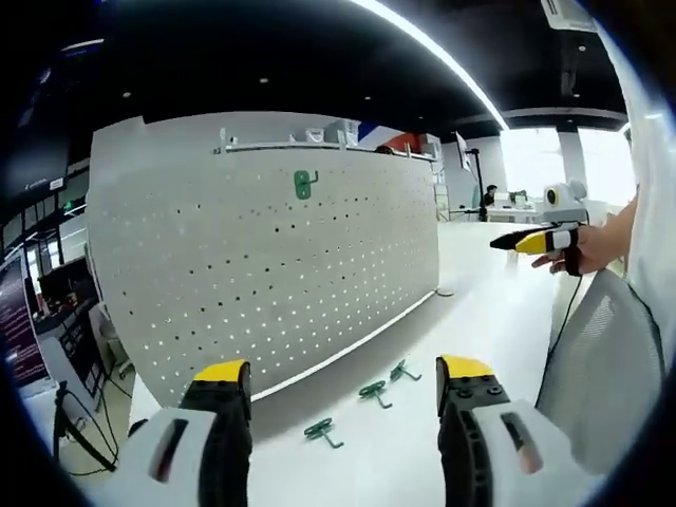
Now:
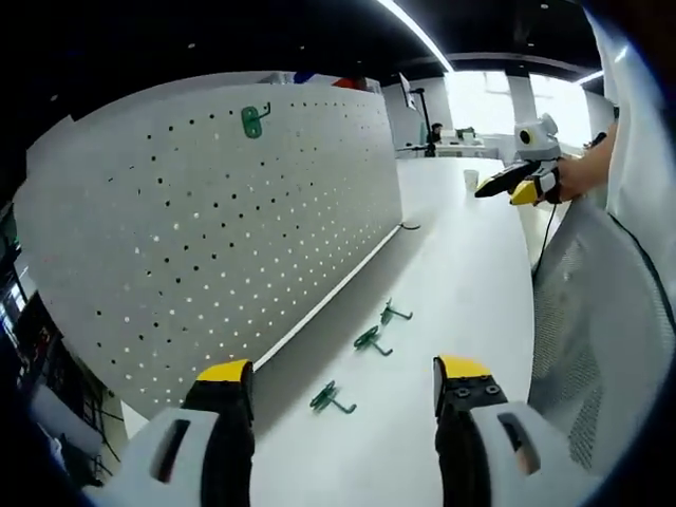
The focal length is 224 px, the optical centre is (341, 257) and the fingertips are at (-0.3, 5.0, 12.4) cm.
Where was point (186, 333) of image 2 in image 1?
[216, 346]
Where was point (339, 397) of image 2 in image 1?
[331, 434]
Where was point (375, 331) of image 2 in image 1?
[382, 385]
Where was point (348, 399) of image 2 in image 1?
[338, 437]
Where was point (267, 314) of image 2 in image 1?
[290, 350]
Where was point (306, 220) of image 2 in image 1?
[341, 276]
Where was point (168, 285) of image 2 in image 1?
[211, 305]
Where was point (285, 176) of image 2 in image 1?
[328, 235]
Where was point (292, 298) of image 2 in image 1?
[315, 341]
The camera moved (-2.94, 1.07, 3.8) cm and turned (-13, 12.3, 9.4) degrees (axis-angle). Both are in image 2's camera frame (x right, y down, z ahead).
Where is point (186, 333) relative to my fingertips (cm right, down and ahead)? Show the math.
Same point in image 1: (216, 346)
Lens distortion: too large to triangulate
Estimated depth ≈ 20.1 cm
Right of the camera ≈ -17.8 cm
Down from the camera ≈ 8.7 cm
From the fingertips = (right, down, depth) - fingertips = (-17.8, 8.7, 20.1) - (-0.3, 5.0, 12.4) = (-17.5, 3.7, 7.7) cm
Between the fingers? no
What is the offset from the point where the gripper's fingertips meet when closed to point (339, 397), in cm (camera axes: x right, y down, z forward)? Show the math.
Same point in image 1: (331, 434)
Lens distortion: too large to triangulate
Estimated depth ≈ 23.2 cm
Right of the camera ≈ -0.2 cm
Down from the camera ≈ 16.9 cm
From the fingertips = (right, down, depth) - fingertips = (-0.2, 16.9, 23.2) - (-0.3, 5.0, 12.4) = (0.1, 11.9, 10.8) cm
Between the fingers? no
